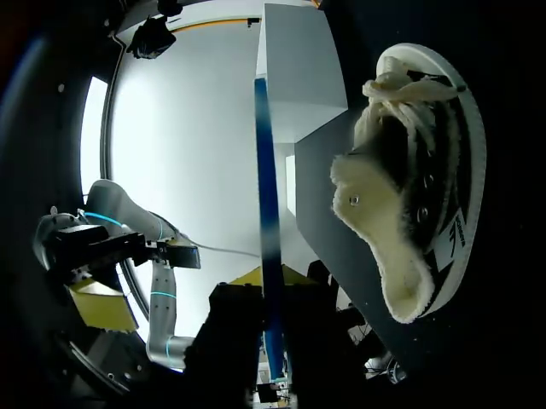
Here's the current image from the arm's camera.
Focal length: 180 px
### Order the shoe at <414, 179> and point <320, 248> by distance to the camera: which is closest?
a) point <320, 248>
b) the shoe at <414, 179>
b)

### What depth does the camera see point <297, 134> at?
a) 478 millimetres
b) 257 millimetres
a)

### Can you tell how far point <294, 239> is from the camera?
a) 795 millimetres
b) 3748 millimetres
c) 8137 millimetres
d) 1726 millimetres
d)

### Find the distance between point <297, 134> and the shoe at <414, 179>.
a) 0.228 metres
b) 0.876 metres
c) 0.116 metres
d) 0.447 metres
d)

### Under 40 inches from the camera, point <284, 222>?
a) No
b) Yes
a)

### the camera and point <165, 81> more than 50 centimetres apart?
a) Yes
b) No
a)

